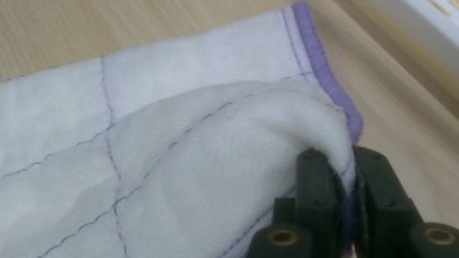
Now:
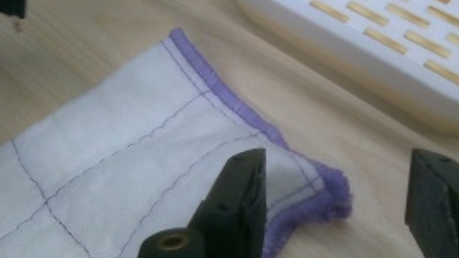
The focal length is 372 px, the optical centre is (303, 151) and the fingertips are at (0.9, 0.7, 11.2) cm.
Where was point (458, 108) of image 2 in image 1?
out of view
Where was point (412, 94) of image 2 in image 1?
out of view
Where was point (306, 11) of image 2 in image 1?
out of view
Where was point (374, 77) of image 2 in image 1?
out of view
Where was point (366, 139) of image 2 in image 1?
[438, 146]
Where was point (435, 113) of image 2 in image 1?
out of view
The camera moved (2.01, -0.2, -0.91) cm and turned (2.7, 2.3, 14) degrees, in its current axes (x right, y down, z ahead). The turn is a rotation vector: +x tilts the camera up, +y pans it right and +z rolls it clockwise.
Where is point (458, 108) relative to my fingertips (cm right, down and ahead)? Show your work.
In image 1: out of view, so can't triangulate
Depth ≈ 14.1 cm
Right of the camera = (x − centre x) × depth ÷ focal length = (458 − 303) × 14.1 ÷ 372 = 5.9 cm
Down from the camera = (y − centre y) × depth ÷ focal length = (108 − 151) × 14.1 ÷ 372 = -1.6 cm
From the fingertips = (right, down, depth) − fingertips = (5.9, -1.6, 14.1) − (0.9, 0.7, 11.2) = (5.0, -2.3, 2.9) cm
Between the fingers? no
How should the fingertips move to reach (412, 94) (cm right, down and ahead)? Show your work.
In image 1: out of view, so can't triangulate
Depth ≈ 15.2 cm
Right of the camera = (x − centre x) × depth ÷ focal length = (412 − 303) × 15.2 ÷ 372 = 4.5 cm
Down from the camera = (y − centre y) × depth ÷ focal length = (94 − 151) × 15.2 ÷ 372 = -2.3 cm
From the fingertips = (right, down, depth) − fingertips = (4.5, -2.3, 15.2) − (0.9, 0.7, 11.2) = (3.6, -3.0, 4.0) cm
Between the fingers? no
